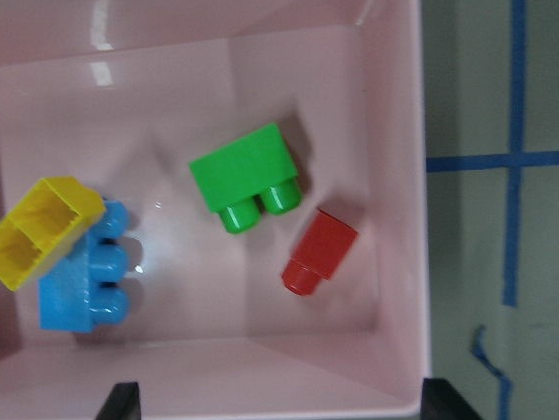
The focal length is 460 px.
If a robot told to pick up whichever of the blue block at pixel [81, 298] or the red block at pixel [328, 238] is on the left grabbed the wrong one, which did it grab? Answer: The red block
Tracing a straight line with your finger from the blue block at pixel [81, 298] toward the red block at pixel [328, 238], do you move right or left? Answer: Right
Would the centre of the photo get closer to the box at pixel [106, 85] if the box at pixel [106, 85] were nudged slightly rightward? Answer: Yes
